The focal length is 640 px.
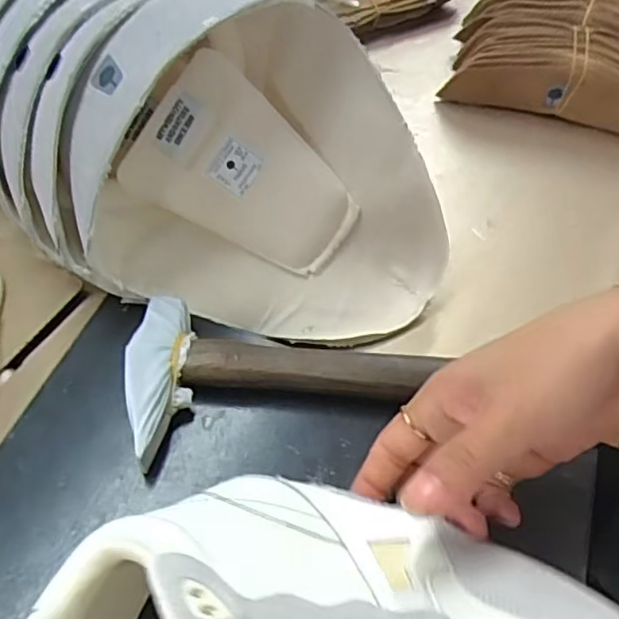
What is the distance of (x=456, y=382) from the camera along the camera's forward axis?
0.276 m

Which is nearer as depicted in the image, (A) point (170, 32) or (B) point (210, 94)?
(A) point (170, 32)

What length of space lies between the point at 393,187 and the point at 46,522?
275 millimetres

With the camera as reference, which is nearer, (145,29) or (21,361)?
(145,29)

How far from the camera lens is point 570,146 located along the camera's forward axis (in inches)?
21.83

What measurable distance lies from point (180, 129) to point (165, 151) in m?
0.016

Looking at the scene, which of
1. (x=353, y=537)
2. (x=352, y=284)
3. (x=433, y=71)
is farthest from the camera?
(x=433, y=71)

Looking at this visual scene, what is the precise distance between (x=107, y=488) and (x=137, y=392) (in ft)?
0.164

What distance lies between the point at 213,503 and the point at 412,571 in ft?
0.281

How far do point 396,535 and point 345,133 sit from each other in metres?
0.235

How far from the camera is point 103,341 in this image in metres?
0.376

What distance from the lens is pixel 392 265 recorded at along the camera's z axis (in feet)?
1.410

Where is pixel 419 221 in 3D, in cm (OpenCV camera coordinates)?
(7.1, -5.8, 41.7)

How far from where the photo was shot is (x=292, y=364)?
353mm

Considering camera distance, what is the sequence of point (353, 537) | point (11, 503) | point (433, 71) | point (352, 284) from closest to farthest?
1. point (353, 537)
2. point (11, 503)
3. point (352, 284)
4. point (433, 71)

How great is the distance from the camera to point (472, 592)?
0.260 meters

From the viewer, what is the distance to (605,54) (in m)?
0.533

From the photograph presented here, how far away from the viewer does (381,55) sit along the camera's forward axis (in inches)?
24.44

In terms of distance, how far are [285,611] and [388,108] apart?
0.925 ft

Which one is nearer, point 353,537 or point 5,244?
point 353,537

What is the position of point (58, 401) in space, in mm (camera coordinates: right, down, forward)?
(-140, 51, 353)

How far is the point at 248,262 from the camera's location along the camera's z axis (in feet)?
1.325

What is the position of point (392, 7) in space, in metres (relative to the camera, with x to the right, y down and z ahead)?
(0.082, -0.298, 0.627)
